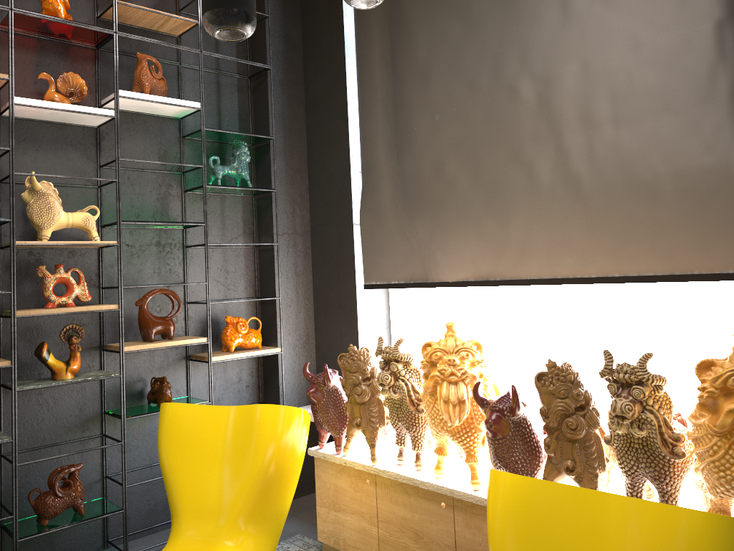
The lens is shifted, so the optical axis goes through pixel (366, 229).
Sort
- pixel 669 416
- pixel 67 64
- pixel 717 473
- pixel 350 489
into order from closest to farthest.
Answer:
pixel 717 473, pixel 669 416, pixel 350 489, pixel 67 64

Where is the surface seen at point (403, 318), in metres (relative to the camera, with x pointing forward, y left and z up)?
(4.16, -0.24, -0.58)

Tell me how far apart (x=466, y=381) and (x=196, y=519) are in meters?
1.19

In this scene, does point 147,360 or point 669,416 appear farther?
point 147,360

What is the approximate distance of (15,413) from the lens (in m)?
2.91

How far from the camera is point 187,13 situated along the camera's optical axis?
397 centimetres

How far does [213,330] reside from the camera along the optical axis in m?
3.92

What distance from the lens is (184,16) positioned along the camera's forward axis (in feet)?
13.0

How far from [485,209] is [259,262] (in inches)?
65.5

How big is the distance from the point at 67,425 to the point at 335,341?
5.19 feet

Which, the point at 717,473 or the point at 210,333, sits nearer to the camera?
the point at 717,473

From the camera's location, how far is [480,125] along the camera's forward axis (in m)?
3.22

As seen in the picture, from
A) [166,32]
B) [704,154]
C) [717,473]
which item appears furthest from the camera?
[166,32]

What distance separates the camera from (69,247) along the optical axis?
11.0 feet

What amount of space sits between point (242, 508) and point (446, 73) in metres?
2.31

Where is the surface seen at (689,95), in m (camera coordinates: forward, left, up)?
(2.48, -1.27, 0.53)

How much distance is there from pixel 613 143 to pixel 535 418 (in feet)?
4.86

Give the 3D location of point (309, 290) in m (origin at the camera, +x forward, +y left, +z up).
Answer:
(4.21, 0.38, -0.40)

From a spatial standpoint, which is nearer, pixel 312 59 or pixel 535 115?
pixel 535 115

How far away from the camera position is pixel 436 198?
11.1 ft

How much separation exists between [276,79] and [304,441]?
96.2 inches

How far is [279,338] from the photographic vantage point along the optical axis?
158 inches

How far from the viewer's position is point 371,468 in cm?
284
